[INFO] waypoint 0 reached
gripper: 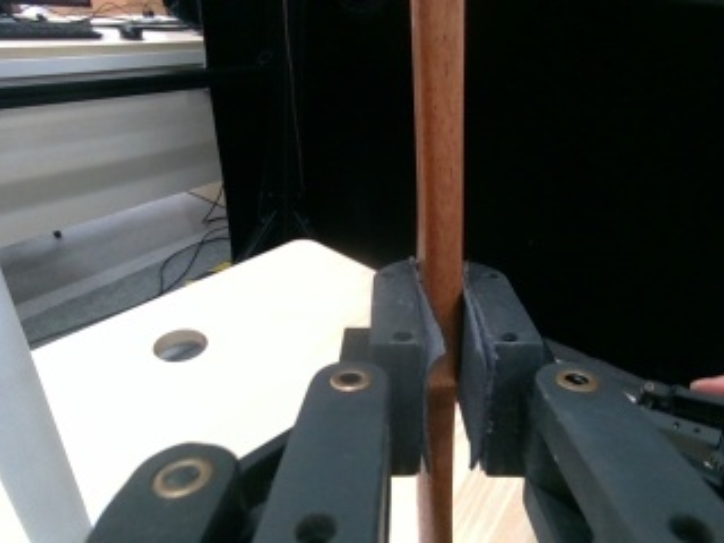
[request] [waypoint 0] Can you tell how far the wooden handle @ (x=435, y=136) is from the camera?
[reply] 8.4 cm.
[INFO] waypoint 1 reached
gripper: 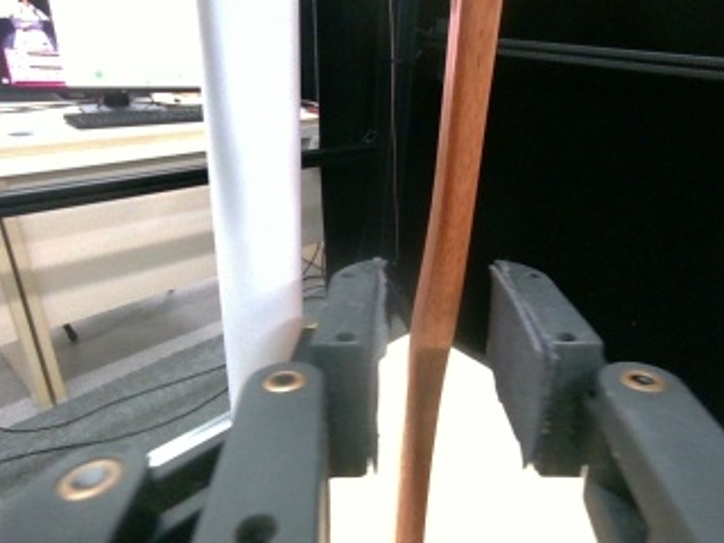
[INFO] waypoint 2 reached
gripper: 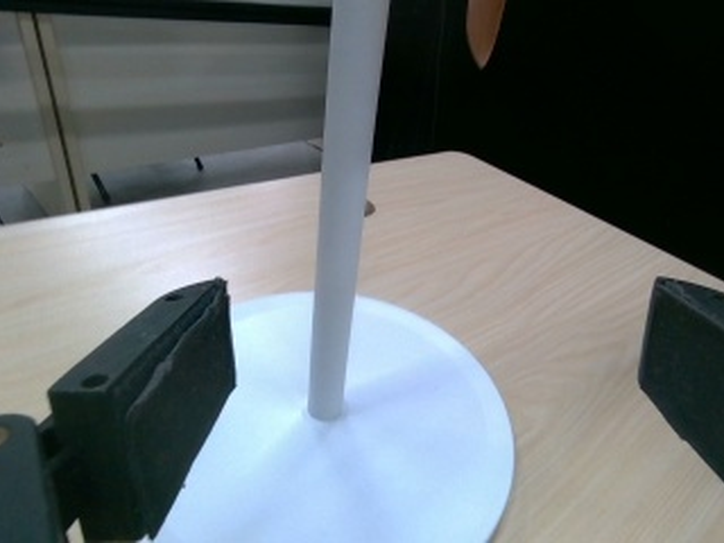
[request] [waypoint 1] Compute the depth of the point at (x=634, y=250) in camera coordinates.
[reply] 112.8 cm.
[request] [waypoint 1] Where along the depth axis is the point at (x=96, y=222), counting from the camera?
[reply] 135.9 cm.
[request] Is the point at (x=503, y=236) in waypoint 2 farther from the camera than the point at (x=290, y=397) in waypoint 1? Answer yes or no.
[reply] Yes.
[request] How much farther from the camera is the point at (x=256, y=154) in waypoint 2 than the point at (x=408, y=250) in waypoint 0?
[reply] 72.8 cm.
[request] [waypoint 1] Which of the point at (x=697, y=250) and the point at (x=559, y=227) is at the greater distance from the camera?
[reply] The point at (x=559, y=227).
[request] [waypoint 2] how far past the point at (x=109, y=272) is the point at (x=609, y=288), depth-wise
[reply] 5.9 cm.
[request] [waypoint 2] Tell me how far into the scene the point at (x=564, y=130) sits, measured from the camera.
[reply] 127.2 cm.
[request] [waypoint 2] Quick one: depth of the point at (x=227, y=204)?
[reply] 47.9 cm.
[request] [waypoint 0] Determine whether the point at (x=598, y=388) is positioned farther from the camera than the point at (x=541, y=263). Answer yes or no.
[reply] No.
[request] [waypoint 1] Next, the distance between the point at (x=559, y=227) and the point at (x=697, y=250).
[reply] 31.3 cm.
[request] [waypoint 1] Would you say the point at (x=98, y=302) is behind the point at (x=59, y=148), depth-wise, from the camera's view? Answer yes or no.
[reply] Yes.
